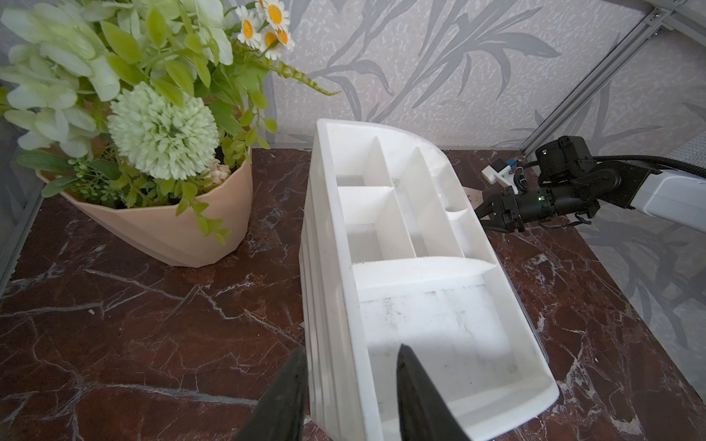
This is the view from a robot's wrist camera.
From where this photo was taken, how far away is point [78, 267]? A rough figure will do. Write numbers in words.
Three hundred fifty-one millimetres.
In this image, is point [64, 271] over 200 millimetres away from the camera? Yes or no?
Yes.
how far away is point [538, 297] from point [64, 271]
A rough figure will do. Write numbers in words.
Eight hundred sixteen millimetres.
How far off is point [464, 177] from whoever took this picture? A rough figure will do. Write numbers in words.
Six hundred sixty millimetres.
Can you tell me whether point [538, 297] or point [247, 406] is closer to the camera?
Point [247, 406].
Camera distance of point [515, 332]? A rough figure will do. Write numbers in words.
Two hundred sixteen millimetres.
